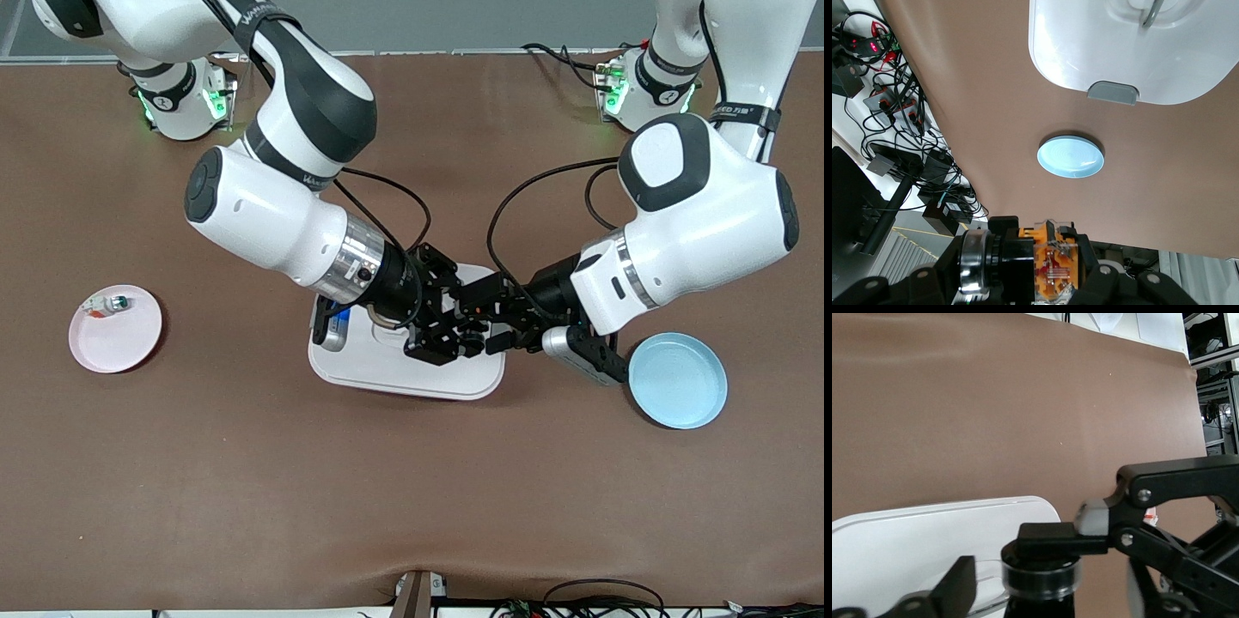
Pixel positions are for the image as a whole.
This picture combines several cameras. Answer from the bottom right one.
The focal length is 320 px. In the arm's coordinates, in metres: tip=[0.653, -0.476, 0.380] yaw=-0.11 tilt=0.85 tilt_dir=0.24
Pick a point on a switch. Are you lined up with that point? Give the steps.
Switch: pixel (1039, 587)
Where the gripper would land if lowered vertically: (895, 550)
Error right in the image: about -0.022 m (as if seen from straight overhead; perspective puts the point's pixel right of the landing spot)
Error up in the image: about 0.002 m
Image right, in the arm's axes = (cos(yaw), sin(yaw)) = (cos(-0.11), sin(-0.11)) = (0.994, -0.110)
Image up, in the arm's axes = (-sin(yaw), cos(yaw)) = (0.110, 0.994)
Move = error right * image right + error up * image up = -0.022 * (0.994, -0.110) + 0.002 * (0.110, 0.994) = (-0.022, 0.004) m
New position = tip + move = (0.653, -0.476) + (-0.022, 0.004) = (0.631, -0.472) m
Length of the move = sqrt((-0.022)^2 + 0.004^2) = 0.022 m
Lined up (within 0.02 m)? 0.022 >= 0.02, so no
